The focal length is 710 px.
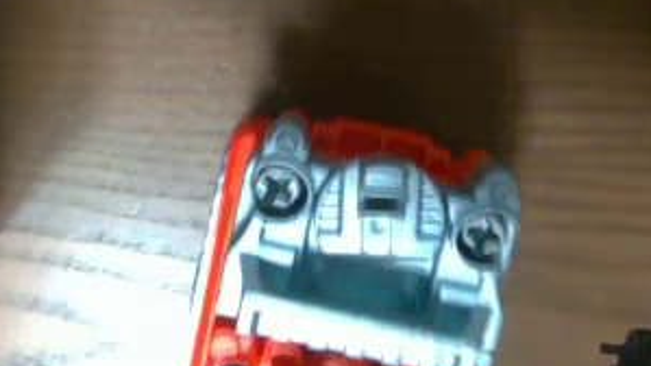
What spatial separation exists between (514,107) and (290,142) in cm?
7.8

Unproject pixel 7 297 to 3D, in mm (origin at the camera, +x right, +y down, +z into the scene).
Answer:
(-93, 34, 204)

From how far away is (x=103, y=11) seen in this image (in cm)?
18.5

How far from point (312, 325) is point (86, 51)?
0.103m

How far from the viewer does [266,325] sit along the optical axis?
0.136m

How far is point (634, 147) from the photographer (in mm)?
193

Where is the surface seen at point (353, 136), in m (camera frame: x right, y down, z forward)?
(0.006, -0.010, 0.154)

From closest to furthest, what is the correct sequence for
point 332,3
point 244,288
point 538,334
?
point 244,288, point 332,3, point 538,334

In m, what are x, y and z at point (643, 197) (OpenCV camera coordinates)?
(0.084, 0.003, 0.196)

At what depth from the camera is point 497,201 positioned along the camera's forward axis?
139 millimetres

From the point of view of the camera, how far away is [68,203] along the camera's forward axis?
0.197m

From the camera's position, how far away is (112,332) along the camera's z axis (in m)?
0.206

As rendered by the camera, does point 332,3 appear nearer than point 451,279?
No

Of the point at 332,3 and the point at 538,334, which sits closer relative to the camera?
the point at 332,3

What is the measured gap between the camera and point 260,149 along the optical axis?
140 millimetres

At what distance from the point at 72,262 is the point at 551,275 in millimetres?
134

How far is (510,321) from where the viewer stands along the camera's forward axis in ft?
0.670

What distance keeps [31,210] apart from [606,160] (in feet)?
0.523

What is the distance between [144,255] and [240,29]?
0.229 ft

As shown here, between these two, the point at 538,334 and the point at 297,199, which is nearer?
the point at 297,199

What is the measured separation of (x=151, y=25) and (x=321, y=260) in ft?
0.282

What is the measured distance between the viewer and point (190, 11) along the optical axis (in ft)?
0.608

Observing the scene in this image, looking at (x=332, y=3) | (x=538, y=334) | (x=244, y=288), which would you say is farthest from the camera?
(x=538, y=334)
